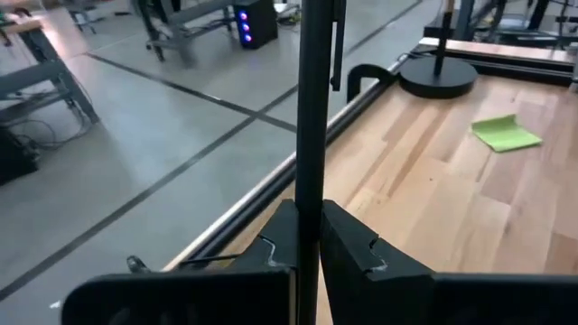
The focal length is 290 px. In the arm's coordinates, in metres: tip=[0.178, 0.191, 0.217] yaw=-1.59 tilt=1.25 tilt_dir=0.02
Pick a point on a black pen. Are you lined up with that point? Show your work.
Black pen: pixel (314, 107)
Spot straight below the gripper: (317, 215)
Gap right in the image ≈ 0.003 m
Gap up in the image ≈ 0.007 m
Image right, in the arm's axes = (cos(yaw), sin(yaw)) = (cos(-1.59), sin(-1.59)) = (-0.019, -1.000)
Image up, in the arm's axes = (-sin(yaw), cos(yaw)) = (1.000, -0.019)
Move = gap right × image right + gap up × image up = 0.003 × (-0.019, -1.000) + 0.007 × (1.000, -0.019) = (0.007, -0.003) m
Target = tip + move = (0.178, 0.191) + (0.007, -0.003) = (0.185, 0.188) m
Distance to move = √(0.007² + (-0.003)²) = 0.008 m
Lined up (within 0.02 m)? 0.008 < 0.02, so yes
